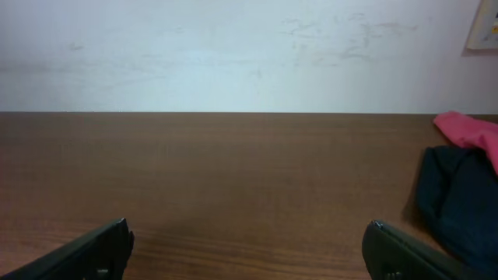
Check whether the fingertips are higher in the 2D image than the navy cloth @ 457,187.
No.
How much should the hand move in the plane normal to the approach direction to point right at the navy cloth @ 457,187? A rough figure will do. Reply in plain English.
The alignment correction needed for the navy cloth @ 457,187 in the tool frame is 27 cm to the right and 12 cm down.
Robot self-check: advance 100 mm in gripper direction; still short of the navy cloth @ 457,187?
Yes
